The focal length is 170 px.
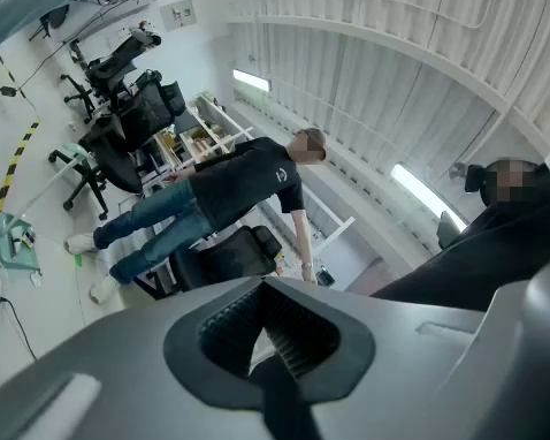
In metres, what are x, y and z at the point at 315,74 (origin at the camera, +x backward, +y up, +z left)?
(-1.916, 2.003, -0.618)

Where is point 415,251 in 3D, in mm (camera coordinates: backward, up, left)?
(-2237, -516, -2076)

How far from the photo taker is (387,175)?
216.7cm

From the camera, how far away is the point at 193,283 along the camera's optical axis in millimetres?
1099

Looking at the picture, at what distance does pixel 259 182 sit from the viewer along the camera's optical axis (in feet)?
3.308

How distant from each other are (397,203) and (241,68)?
13.174 feet

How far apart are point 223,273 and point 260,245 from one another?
1.415 ft

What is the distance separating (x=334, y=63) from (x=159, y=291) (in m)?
3.120

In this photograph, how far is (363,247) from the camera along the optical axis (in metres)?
4.030

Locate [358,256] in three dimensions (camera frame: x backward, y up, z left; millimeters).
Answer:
(-3987, -885, -1975)

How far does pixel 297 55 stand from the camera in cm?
188.4

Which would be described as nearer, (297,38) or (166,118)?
(166,118)

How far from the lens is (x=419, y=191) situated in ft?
4.777

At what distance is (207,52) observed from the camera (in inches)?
94.37

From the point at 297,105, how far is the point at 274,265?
263.7 centimetres

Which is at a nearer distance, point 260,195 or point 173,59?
point 260,195

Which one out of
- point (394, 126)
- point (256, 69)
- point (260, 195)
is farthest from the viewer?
point (256, 69)

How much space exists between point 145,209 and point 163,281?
980mm

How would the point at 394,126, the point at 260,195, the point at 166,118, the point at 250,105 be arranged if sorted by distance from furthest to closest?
1. the point at 250,105
2. the point at 394,126
3. the point at 166,118
4. the point at 260,195

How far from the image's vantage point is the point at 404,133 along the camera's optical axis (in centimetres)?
157.7

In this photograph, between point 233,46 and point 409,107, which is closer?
point 409,107

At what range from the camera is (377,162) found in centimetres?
216.2

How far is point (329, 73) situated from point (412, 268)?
2.915m
